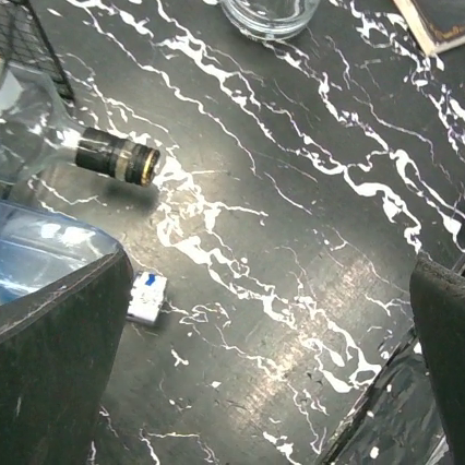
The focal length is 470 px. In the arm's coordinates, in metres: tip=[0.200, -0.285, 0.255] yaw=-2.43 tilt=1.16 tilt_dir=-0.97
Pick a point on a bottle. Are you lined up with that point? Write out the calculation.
Bottle: pixel (23, 136)
Going straight down, the gripper lands at: (201, 308)
Offset right in the image: about -0.126 m
Offset up in the image: about 0.103 m
Image right, in the arm's axes = (cos(yaw), sin(yaw)) = (cos(-2.43), sin(-2.43)) = (-0.757, -0.653)
Image up, in the arm's axes = (-sin(yaw), cos(yaw)) = (0.653, -0.757)
Move = offset right * image right + offset up * image up = -0.126 * (-0.757, -0.653) + 0.103 * (0.653, -0.757) = (0.163, 0.004) m
New position = tip + move = (0.200, -0.285) + (0.163, 0.004) = (0.363, -0.281) m
Distance to move = sqrt(0.163^2 + 0.004^2) = 0.163 m
Lined up (within 0.02 m)? 0.163 >= 0.02, so no
